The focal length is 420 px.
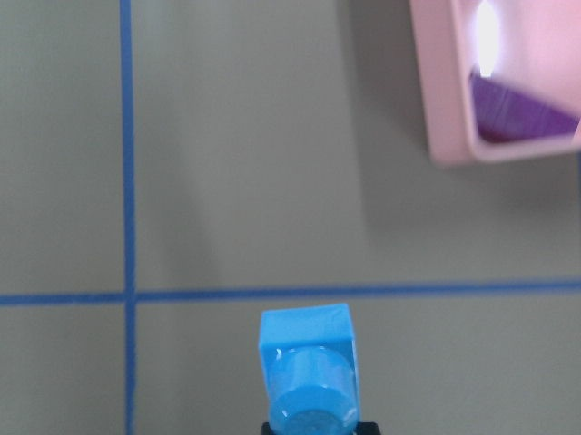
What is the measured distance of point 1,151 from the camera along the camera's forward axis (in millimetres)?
376

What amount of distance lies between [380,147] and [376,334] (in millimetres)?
164

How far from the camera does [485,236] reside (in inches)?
14.48

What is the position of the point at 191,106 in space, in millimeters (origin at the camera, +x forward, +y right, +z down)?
(374, -88, -101)

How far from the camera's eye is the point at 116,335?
1.218 ft

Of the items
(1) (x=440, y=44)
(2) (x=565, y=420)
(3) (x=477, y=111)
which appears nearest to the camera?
(1) (x=440, y=44)

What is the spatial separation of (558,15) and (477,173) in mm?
157

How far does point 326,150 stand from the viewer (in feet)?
1.22

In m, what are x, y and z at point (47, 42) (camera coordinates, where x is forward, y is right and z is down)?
(0.377, -0.218, -0.160)

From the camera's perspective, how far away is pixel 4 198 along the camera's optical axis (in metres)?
0.38

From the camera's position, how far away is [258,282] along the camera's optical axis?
1.214ft

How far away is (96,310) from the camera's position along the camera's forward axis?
37.2 centimetres

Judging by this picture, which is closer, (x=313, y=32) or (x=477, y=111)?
(x=477, y=111)

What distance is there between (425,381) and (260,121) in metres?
0.27

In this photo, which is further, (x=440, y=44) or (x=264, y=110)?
(x=264, y=110)

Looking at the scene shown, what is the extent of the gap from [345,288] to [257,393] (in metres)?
0.12

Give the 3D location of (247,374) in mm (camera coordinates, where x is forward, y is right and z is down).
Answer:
(369, -38, 135)

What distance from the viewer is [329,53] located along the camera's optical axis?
37.2cm

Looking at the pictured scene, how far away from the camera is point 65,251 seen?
373 millimetres

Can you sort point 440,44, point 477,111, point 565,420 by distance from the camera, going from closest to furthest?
point 440,44 → point 477,111 → point 565,420

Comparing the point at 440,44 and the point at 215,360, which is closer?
the point at 440,44

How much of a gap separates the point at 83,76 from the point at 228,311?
245mm

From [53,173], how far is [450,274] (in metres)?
0.36
